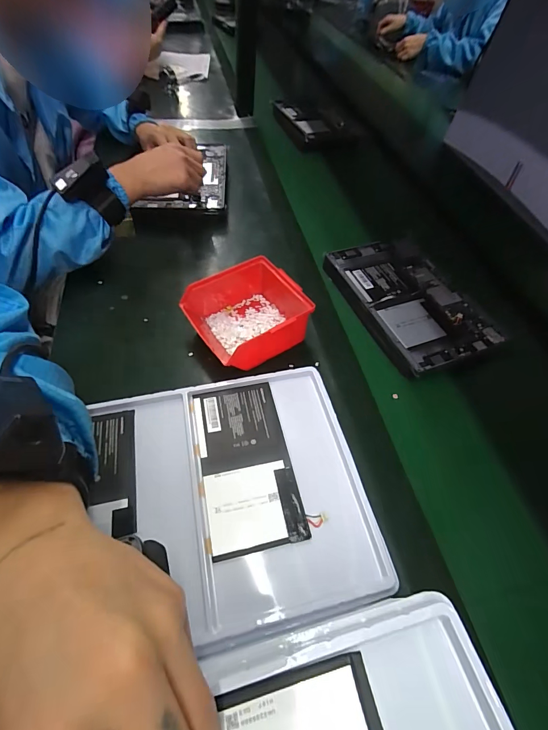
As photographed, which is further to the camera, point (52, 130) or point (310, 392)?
point (52, 130)

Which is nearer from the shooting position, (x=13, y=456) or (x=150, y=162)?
(x=13, y=456)

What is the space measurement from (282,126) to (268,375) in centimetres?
80.4

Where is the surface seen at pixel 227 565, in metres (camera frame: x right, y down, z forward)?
(-0.041, 0.179, 0.312)

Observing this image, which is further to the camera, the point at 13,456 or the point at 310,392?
the point at 310,392

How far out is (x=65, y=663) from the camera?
114 mm

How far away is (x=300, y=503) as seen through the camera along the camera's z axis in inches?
13.54

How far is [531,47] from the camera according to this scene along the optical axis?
0.517m

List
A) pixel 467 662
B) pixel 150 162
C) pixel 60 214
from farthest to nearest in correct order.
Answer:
pixel 150 162 → pixel 60 214 → pixel 467 662

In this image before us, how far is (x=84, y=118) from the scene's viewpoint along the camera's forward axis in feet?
2.514

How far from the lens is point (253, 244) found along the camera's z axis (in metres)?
0.618

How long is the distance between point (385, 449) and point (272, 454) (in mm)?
129

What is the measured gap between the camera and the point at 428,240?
2.531 feet

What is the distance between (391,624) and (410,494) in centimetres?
17.9

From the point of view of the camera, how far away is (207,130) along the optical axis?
90.0cm

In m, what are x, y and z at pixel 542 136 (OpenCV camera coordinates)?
(0.470, -0.400, 0.610)

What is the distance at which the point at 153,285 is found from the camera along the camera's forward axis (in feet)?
1.800

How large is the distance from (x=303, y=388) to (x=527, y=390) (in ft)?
1.124

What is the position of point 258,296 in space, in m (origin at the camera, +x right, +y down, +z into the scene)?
(-0.023, -0.104, 0.523)

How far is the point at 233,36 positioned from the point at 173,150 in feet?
5.064

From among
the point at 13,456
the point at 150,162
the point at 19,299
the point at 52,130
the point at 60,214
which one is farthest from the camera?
the point at 52,130

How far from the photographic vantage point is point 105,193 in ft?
1.637

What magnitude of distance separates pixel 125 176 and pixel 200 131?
479mm
